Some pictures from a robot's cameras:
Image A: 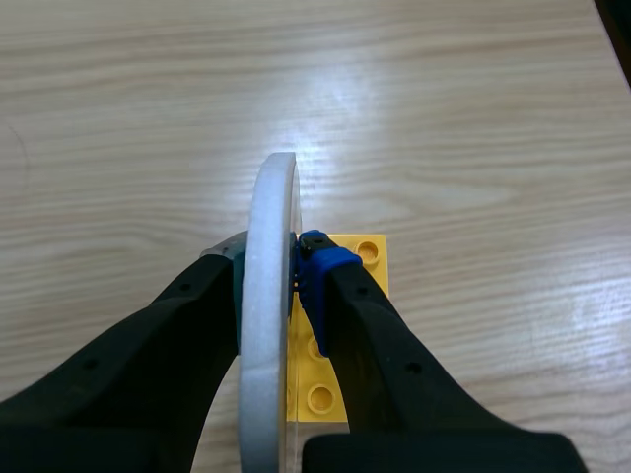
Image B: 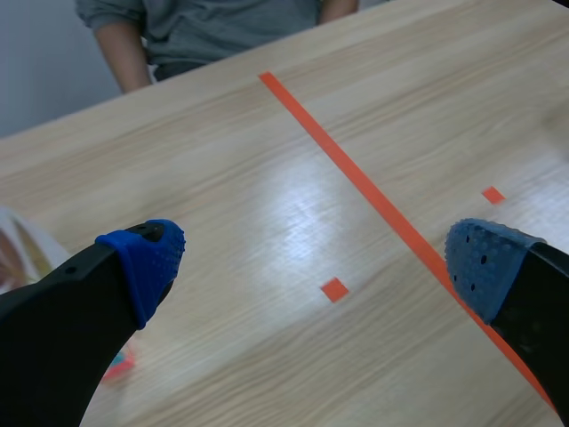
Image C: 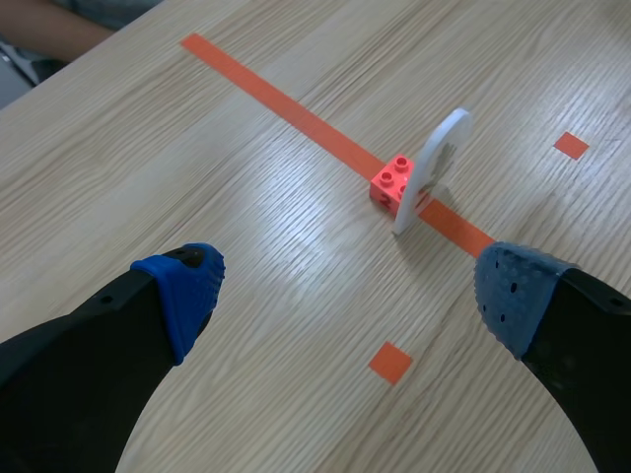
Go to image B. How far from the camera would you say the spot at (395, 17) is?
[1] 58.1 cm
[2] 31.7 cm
[1]

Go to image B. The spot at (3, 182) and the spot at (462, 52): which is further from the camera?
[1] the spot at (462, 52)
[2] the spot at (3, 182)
[1]

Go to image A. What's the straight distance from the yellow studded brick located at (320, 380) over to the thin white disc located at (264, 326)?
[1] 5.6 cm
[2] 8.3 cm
[2]

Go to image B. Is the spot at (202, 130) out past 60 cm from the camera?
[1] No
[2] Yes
[1]

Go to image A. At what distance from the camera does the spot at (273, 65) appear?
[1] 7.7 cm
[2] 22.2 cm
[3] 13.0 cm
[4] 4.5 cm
[2]

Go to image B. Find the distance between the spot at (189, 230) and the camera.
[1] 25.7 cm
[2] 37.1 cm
[2]

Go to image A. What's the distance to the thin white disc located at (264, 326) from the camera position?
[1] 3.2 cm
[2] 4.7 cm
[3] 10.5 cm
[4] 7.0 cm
[4]

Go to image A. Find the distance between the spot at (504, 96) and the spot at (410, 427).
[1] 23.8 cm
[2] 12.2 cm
[1]

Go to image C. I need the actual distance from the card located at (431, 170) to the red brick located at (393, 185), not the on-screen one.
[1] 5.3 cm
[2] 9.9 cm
[1]

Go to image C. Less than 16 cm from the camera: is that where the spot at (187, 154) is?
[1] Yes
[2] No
[2]

